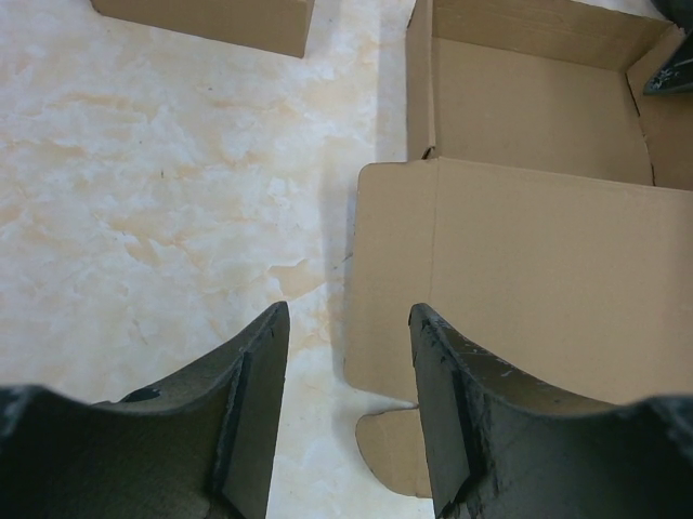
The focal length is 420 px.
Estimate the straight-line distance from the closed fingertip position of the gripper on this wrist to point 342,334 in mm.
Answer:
168

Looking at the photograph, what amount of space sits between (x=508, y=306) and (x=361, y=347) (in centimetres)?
11.9

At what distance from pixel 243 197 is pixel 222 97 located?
0.321 feet

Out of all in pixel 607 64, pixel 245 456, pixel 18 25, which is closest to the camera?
pixel 245 456

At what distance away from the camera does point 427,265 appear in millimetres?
317

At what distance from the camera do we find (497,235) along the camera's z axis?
32.4 cm

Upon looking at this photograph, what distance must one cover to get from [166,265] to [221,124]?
13.0 centimetres

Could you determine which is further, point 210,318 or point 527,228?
point 527,228

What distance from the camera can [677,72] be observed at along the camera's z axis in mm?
385

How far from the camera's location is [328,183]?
0.353 m

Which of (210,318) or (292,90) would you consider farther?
(292,90)

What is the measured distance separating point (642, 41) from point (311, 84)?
0.338 meters

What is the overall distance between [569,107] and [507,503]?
1.507 feet

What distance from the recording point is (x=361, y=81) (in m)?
0.396

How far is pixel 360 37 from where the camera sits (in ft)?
1.359

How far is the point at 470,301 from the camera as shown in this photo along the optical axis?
1.045ft

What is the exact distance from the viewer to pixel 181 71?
0.365 m

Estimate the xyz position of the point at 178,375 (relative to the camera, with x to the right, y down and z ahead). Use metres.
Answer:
(-0.036, 0.024, 0.087)

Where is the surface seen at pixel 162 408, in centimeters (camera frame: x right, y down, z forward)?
(-2.8, 2.2, 6.3)

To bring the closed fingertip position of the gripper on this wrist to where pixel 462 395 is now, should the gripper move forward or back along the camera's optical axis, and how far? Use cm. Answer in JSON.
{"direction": "back", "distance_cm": 6.6}

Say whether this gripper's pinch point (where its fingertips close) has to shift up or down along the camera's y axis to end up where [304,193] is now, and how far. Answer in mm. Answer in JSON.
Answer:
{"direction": "up", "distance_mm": 74}

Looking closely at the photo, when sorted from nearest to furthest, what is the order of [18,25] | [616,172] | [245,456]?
[245,456], [18,25], [616,172]

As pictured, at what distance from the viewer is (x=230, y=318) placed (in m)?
0.303

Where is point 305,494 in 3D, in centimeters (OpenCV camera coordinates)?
(-3.0, 15.3, 27.4)

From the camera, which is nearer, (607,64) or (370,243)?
(370,243)

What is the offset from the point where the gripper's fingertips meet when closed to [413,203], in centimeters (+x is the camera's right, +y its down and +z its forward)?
(4.3, -6.0, 15.7)

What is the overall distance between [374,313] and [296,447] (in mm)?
105
